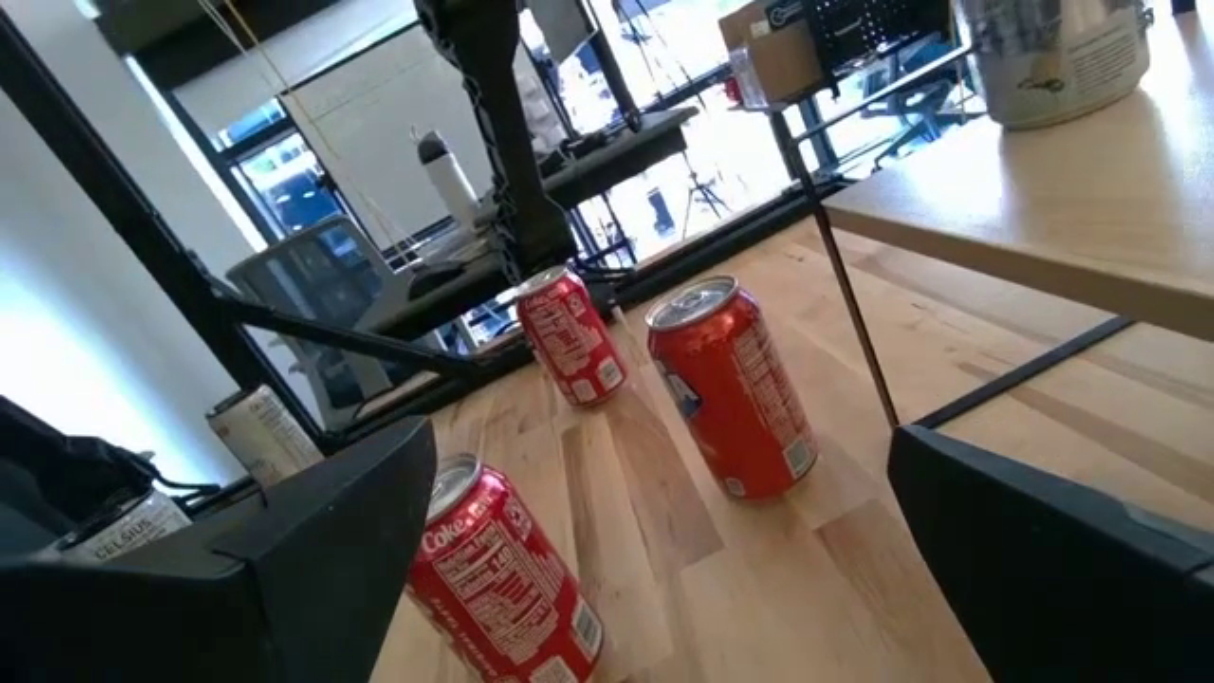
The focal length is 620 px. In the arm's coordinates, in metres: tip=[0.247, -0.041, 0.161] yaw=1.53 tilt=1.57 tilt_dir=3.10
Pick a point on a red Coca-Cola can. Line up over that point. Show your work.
Red Coca-Cola can: pixel (558, 315)
Spot straight below the gripper: below the picture
Gap right in the picture ≈ -0.106 m
Gap up in the picture ≈ 0.416 m
Picture right, in the arm's axes = (cos(yaw), sin(yaw)) = (cos(1.53), sin(1.53)) = (0.041, 0.999)
Picture up, in the arm's axes = (-sin(yaw), cos(yaw)) = (-0.999, 0.041)
Move = gap right × picture right + gap up × picture up = -0.106 × (0.041, 0.999) + 0.416 × (-0.999, 0.041) = (-0.420, -0.089) m
Goal = tip + move = (0.247, -0.041) + (-0.420, -0.089) = (-0.173, -0.130) m
Length of the move = √((-0.420)² + (-0.089)²) = 0.429 m
Already lined up (within 0.02 m)? 0.429 ≥ 0.02, so no
